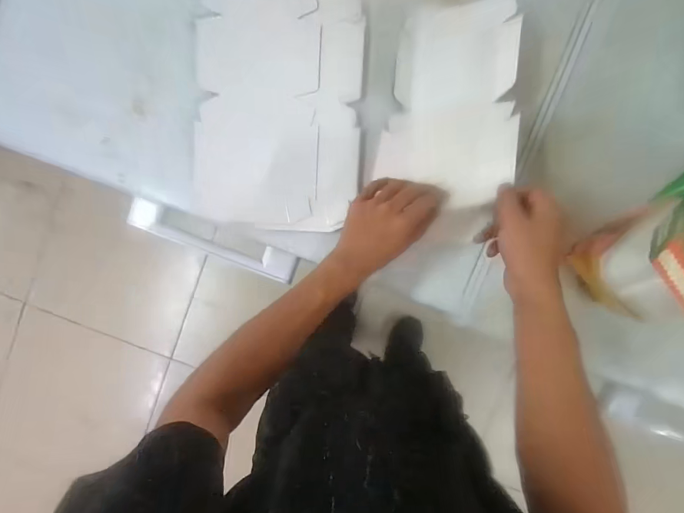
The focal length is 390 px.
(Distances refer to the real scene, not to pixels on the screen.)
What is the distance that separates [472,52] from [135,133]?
0.495 metres

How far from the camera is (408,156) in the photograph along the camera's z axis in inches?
21.68

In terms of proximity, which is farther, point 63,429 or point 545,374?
point 63,429

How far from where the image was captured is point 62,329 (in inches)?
59.94

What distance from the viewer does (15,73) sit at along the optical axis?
585mm

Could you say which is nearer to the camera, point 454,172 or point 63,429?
point 454,172

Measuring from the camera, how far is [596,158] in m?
0.593

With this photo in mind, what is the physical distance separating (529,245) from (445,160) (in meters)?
0.179

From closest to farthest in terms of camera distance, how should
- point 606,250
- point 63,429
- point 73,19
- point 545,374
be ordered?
1. point 545,374
2. point 606,250
3. point 73,19
4. point 63,429

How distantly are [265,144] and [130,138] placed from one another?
0.210 metres

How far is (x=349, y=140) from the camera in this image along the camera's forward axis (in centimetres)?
58.3

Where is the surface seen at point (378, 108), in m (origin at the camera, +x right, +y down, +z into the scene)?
(0.050, -0.208, 0.576)

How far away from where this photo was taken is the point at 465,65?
21.55 inches

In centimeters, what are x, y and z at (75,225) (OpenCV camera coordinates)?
(-104.8, -11.8, 148.6)

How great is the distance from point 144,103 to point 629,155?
2.323ft

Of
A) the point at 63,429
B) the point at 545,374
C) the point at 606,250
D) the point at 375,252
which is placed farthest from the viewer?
the point at 63,429

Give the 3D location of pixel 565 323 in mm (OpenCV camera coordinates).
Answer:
(218, 67, 384)

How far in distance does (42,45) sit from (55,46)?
0.017m

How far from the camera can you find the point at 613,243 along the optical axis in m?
0.498

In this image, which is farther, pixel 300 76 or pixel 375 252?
pixel 300 76

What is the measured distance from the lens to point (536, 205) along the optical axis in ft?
1.409

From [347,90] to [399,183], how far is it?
7.37 inches

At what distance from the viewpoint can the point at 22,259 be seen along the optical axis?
1.468 metres
